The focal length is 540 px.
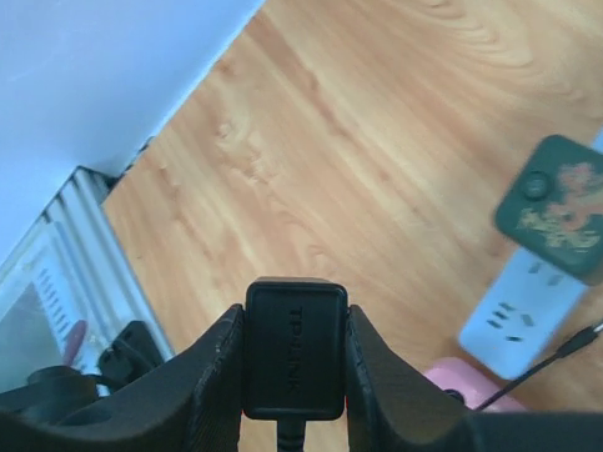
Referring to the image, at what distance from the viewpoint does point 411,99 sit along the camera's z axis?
409 millimetres

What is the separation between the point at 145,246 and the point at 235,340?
449 mm

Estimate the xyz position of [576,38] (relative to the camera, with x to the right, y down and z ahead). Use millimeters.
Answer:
(181, -124, 351)

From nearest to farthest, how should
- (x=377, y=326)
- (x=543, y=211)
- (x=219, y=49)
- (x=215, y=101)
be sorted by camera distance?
1. (x=543, y=211)
2. (x=377, y=326)
3. (x=215, y=101)
4. (x=219, y=49)

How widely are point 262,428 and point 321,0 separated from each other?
0.367 meters

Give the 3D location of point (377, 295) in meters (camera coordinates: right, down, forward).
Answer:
(0.056, 0.051, 0.394)

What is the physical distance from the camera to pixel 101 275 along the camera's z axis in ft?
1.866

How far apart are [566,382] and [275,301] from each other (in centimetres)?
25.9

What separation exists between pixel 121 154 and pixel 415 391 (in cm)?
61.3

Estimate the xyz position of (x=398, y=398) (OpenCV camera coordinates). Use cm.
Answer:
(1.5, 2.7, 8.1)

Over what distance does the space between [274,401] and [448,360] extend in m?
0.227

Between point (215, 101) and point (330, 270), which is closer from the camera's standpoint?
point (330, 270)

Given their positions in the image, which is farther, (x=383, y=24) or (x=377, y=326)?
(x=383, y=24)

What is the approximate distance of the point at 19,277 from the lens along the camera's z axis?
2.141ft

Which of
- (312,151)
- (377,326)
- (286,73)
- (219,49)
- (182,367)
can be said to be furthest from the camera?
(219,49)

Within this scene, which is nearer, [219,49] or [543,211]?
[543,211]

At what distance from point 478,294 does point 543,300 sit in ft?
0.174

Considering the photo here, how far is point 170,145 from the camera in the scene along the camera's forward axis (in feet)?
1.807

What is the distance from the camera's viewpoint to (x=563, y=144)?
0.260 metres

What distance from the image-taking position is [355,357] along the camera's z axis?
10.4 cm

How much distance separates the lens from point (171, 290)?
0.511 meters

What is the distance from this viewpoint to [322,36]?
468 mm

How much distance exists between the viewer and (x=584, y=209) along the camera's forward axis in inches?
9.76
